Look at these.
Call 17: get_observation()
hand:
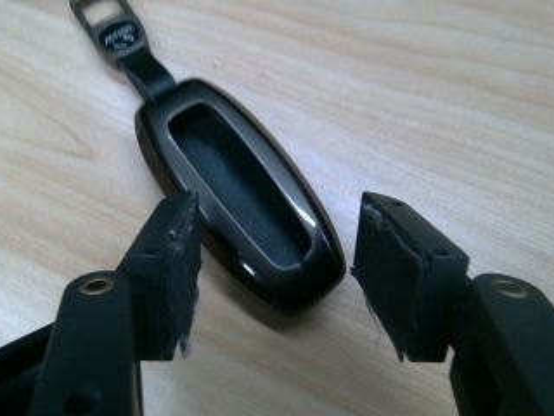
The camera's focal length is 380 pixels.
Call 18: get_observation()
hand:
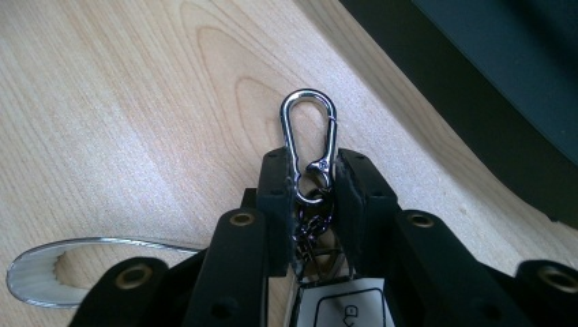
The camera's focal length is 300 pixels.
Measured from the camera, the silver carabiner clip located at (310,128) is 11.7 cm away.
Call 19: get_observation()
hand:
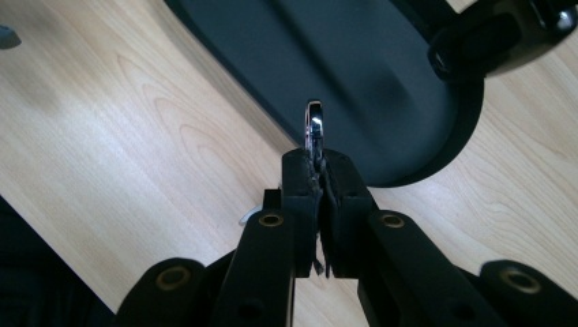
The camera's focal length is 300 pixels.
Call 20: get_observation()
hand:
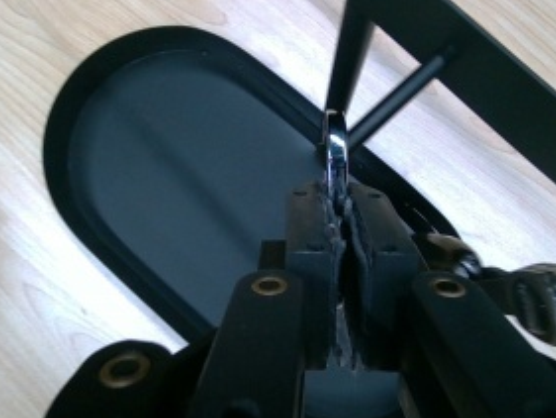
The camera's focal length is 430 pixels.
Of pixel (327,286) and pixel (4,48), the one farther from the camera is pixel (4,48).
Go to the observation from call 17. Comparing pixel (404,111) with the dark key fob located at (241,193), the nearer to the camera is the dark key fob located at (241,193).
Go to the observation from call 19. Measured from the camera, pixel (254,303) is 4.9 cm away.
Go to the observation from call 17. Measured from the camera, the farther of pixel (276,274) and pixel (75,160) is pixel (75,160).
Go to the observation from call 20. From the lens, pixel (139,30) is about 29.5 cm away.
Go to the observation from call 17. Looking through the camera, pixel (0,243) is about 12.0 cm away.
